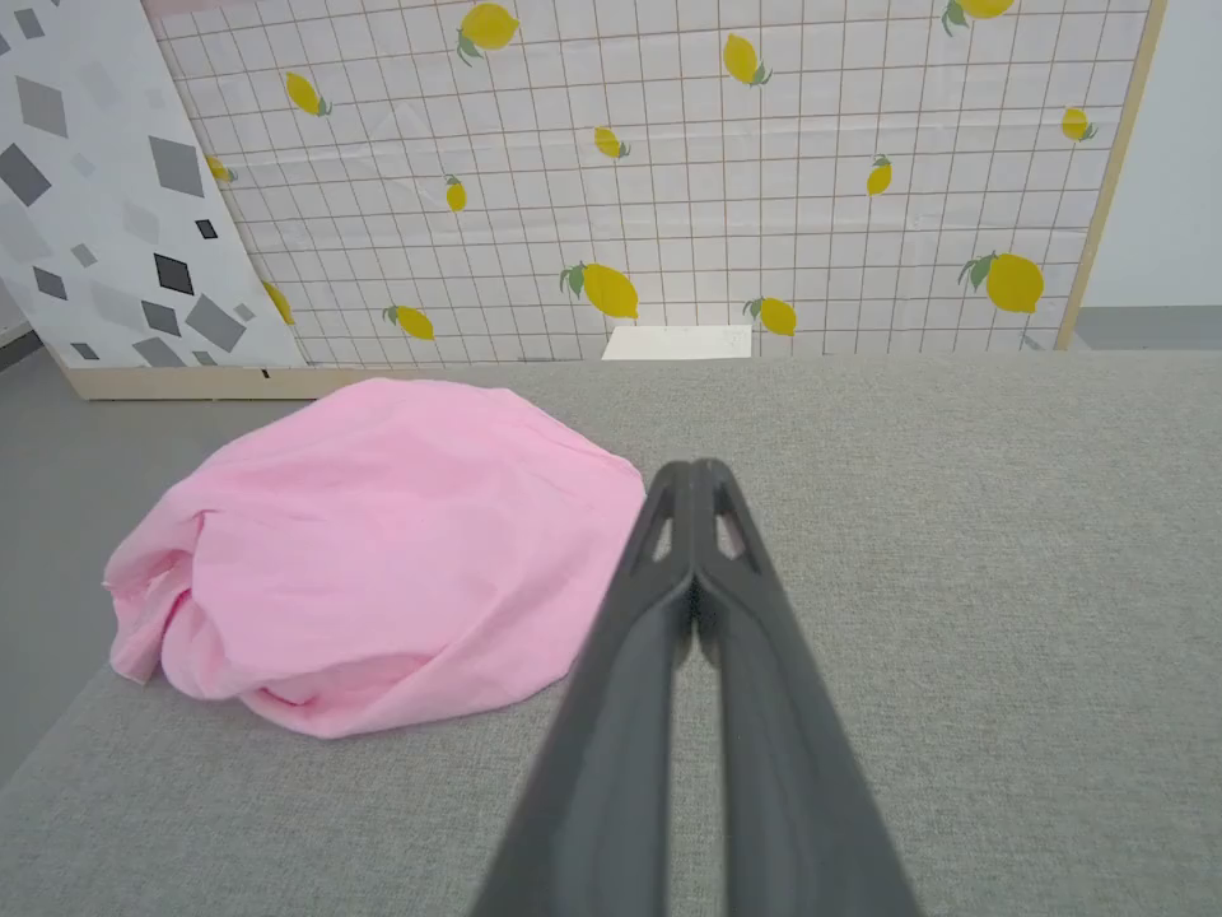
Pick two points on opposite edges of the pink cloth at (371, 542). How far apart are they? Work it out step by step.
Actual span ≈ 16.6 cm
Endpoints: (312, 734), (421, 381)
Span in pixels = √((421 − 312)² + (734 − 381)²) = 369 px
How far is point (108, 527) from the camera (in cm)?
96.0
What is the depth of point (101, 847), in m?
0.222
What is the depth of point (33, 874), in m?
0.217
